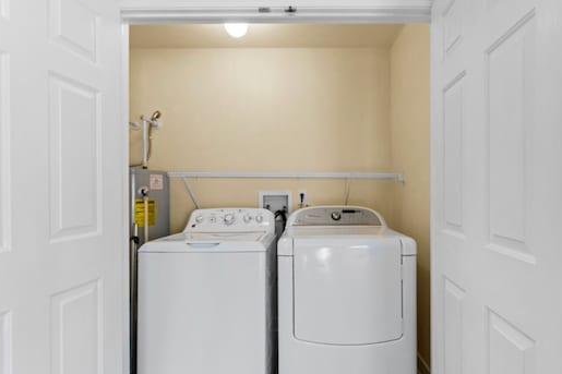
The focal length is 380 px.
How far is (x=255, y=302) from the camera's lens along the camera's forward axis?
1.81 m

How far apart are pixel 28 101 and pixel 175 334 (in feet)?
3.87

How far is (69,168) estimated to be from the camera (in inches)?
51.5

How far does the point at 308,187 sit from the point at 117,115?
1.58m

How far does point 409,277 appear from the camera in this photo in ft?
5.83

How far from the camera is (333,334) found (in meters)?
1.77

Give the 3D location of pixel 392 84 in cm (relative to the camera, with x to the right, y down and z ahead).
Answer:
(86, -78, 285)

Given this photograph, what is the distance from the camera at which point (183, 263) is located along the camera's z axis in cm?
182

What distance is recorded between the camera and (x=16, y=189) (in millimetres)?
1093

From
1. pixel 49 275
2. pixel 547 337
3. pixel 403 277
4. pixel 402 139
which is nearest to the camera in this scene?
pixel 547 337

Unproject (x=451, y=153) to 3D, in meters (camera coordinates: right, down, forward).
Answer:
(0.62, -0.12, 1.32)

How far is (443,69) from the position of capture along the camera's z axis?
1411 mm

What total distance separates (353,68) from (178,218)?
179cm

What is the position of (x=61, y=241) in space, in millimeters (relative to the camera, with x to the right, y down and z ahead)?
(-703, 177, 1256)

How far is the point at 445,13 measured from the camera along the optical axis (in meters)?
1.38

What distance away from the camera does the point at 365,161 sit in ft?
9.45

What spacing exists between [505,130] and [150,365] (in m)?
1.80

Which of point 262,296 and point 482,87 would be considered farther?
point 262,296

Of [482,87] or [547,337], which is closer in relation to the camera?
[547,337]

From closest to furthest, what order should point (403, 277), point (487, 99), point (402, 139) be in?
point (487, 99), point (403, 277), point (402, 139)

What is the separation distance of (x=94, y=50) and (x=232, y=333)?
1.34 metres

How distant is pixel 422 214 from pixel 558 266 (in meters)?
1.52
